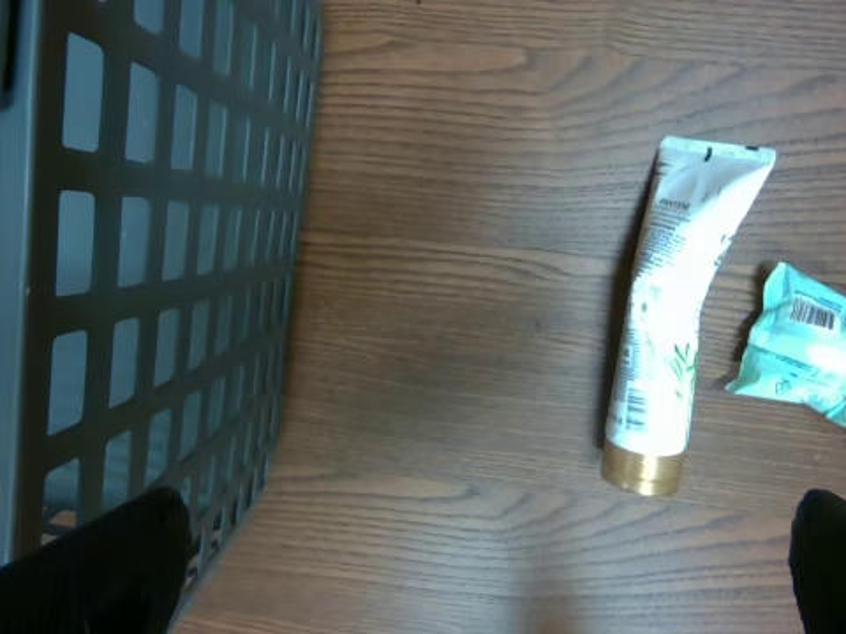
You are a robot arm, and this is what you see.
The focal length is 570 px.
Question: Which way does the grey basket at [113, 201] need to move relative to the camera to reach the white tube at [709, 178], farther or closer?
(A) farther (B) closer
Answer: A

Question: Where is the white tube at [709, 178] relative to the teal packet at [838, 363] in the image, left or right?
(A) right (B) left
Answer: B

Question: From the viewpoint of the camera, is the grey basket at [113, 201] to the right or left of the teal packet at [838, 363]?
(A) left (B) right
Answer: A

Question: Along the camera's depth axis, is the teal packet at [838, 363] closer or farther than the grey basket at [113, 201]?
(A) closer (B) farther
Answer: B

